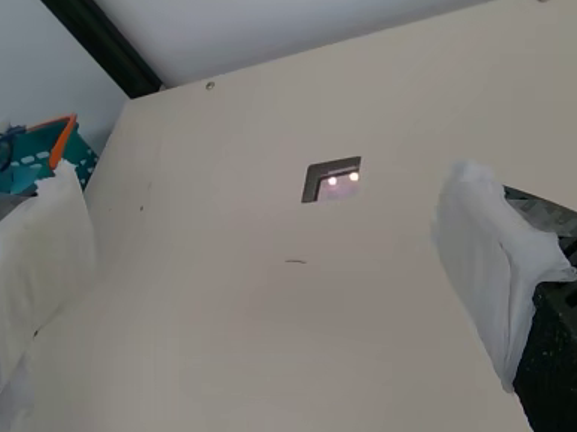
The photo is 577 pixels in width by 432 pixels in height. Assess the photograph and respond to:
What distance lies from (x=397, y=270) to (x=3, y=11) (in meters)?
0.72

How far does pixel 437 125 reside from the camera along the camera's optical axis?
0.58m

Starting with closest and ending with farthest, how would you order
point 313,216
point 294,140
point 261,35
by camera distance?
point 313,216 → point 294,140 → point 261,35

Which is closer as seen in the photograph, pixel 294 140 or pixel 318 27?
pixel 294 140

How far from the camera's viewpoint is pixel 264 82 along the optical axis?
771 mm

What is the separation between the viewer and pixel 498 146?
0.54 m

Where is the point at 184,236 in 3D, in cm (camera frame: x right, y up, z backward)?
(-12.0, -2.3, -67.7)

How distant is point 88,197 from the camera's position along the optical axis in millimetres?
820

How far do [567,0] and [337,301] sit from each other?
1.286 ft

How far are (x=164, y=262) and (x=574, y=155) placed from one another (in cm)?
43.6

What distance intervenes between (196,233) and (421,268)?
277 mm

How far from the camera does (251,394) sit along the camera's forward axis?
520mm

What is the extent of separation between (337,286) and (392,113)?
0.21 m

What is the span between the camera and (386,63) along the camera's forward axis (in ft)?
2.21

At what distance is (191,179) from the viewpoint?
0.73m

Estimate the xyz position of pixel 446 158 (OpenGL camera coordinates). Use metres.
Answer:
(0.152, 0.055, -0.558)

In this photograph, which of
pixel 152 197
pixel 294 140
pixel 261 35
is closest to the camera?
pixel 294 140

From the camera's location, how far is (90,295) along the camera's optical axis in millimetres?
700

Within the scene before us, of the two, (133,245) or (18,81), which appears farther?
(18,81)

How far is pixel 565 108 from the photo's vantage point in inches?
20.61

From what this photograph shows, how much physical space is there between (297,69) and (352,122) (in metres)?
0.15

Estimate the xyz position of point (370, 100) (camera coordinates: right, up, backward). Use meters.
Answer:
(0.092, 0.130, -0.654)

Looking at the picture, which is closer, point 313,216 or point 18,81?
point 313,216
